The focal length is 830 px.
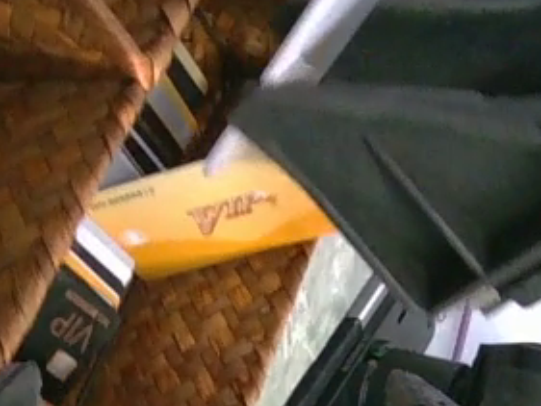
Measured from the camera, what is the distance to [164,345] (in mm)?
317

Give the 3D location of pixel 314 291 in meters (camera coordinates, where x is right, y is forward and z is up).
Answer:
(0.025, 0.479, -0.052)

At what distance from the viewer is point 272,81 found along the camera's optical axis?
0.735 ft

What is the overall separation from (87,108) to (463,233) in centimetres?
10.9

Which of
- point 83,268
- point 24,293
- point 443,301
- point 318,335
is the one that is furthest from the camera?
point 318,335

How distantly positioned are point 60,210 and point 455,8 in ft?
0.43

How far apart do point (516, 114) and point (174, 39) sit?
9.4 cm

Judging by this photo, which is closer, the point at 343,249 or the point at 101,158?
the point at 101,158

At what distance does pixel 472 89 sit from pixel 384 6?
0.128 feet

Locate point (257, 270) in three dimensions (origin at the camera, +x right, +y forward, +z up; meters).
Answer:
(-0.005, 0.316, -0.026)

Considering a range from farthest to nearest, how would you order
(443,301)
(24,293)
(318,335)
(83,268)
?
(318,335)
(83,268)
(443,301)
(24,293)

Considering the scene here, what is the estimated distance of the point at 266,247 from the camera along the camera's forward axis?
0.31 metres

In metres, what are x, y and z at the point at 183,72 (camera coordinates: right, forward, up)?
(-0.037, 0.355, 0.054)

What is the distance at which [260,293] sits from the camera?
310 mm

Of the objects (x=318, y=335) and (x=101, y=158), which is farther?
(x=318, y=335)

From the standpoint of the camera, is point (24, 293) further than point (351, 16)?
No

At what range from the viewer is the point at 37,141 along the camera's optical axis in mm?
237

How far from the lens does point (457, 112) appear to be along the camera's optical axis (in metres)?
0.21

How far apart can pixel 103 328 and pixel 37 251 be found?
99 millimetres

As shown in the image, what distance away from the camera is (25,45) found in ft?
0.79

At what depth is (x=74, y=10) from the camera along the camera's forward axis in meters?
0.22

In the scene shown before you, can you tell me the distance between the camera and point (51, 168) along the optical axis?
0.23 meters

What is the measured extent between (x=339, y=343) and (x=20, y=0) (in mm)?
338
